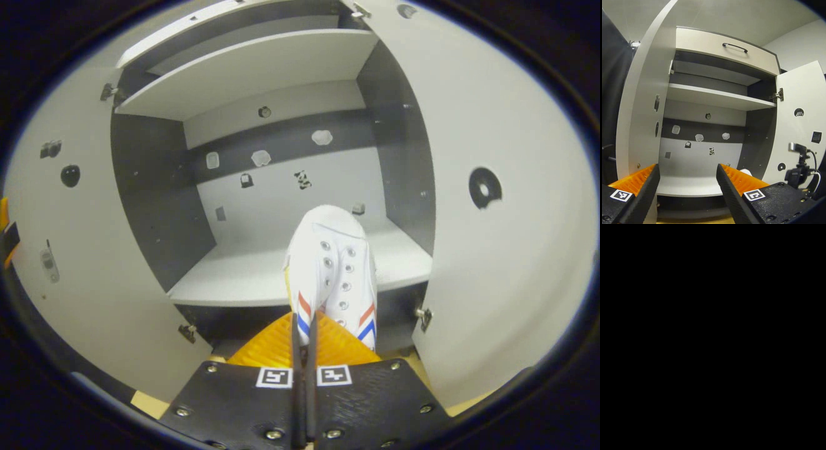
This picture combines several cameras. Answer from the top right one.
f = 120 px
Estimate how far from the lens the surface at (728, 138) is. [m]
0.663 meters.
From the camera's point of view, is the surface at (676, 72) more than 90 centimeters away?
No.
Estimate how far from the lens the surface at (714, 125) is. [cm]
64.1 centimeters.
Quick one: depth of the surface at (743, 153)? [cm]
65.4 centimeters.
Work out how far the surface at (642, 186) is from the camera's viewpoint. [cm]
7.2 centimeters.
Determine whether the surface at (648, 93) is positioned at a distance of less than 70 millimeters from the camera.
No.
